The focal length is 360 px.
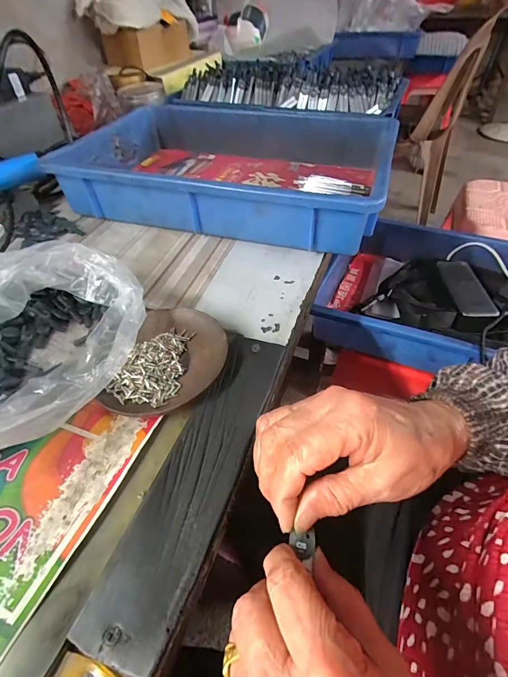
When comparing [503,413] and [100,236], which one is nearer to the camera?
[503,413]

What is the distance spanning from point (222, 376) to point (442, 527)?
225mm

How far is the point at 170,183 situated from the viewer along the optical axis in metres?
0.41

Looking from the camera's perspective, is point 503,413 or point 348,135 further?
point 348,135

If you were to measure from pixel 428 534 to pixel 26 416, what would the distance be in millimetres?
319

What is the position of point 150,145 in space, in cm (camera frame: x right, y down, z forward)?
(-18.8, -35.0, 64.6)

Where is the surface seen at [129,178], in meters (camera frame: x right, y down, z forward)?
(-0.148, -0.190, 0.425)

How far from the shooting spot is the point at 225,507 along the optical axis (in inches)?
8.90

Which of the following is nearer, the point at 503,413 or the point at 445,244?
the point at 503,413

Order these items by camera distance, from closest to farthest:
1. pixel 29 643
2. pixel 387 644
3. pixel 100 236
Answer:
pixel 387 644, pixel 29 643, pixel 100 236

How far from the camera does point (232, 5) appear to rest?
103.5 cm

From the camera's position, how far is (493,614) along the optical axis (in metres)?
0.20

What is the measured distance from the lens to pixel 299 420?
20.5 centimetres

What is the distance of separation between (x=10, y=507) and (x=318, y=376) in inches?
35.38

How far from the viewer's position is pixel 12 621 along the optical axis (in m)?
0.19

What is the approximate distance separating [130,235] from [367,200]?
1.000 ft

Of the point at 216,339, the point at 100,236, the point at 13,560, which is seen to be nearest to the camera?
the point at 13,560

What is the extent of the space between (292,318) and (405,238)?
0.43 metres

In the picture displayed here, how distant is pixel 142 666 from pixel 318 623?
100mm

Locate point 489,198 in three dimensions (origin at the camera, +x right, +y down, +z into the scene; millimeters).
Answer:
(591, -351, 893)

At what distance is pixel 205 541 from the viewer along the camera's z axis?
0.690 feet

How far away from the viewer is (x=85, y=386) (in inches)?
10.38

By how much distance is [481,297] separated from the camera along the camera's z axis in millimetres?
529
